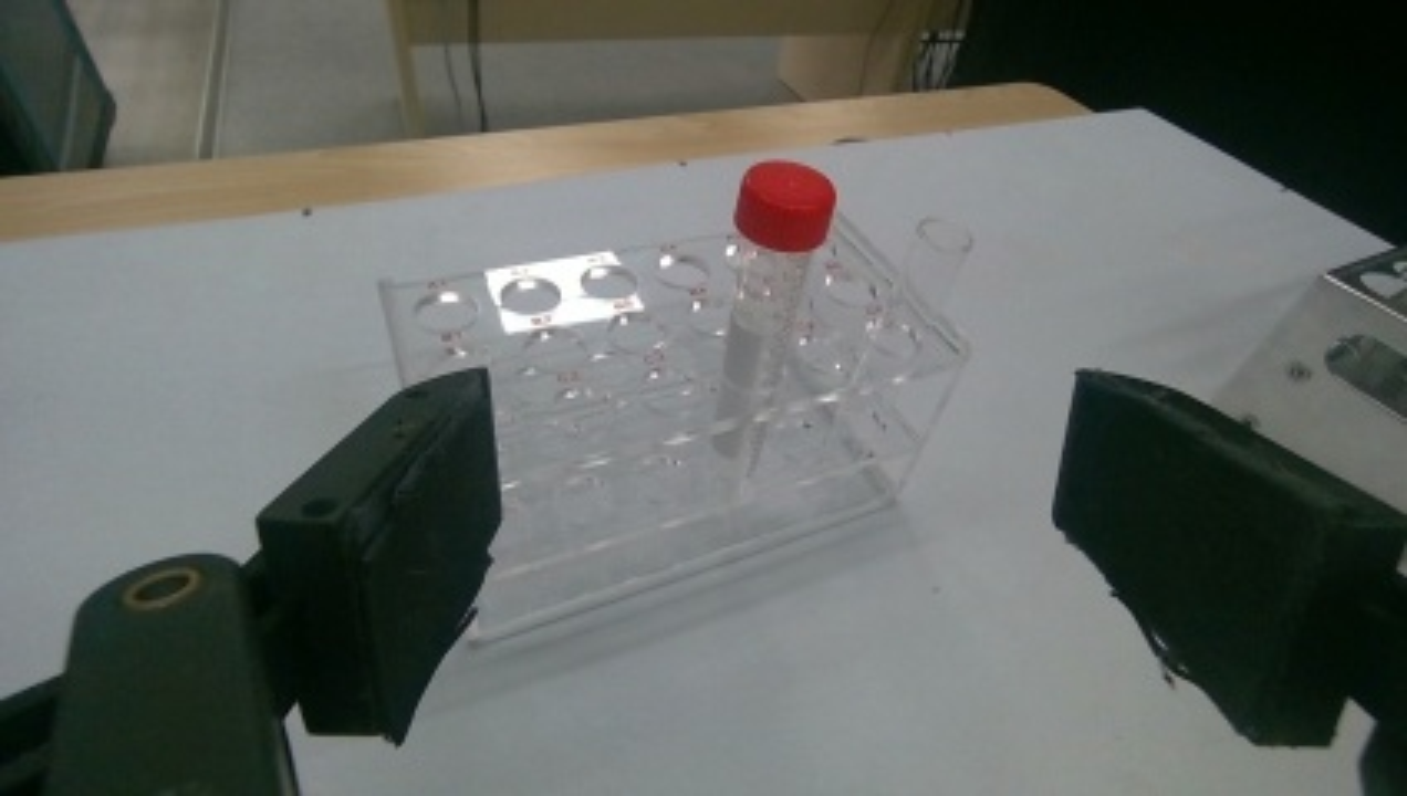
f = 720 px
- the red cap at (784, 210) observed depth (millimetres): 150
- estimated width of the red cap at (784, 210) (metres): 0.020
